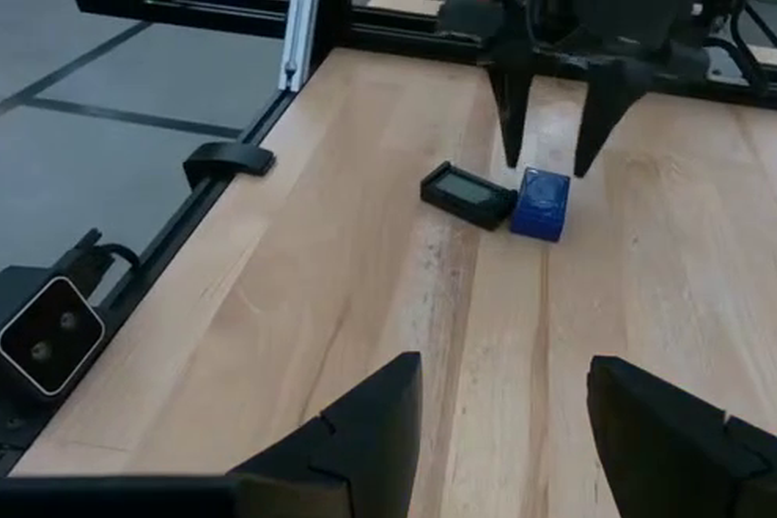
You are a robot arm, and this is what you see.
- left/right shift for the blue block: 4.9 cm to the right.
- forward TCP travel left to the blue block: 25.2 cm.
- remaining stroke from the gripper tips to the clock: 26.8 cm.
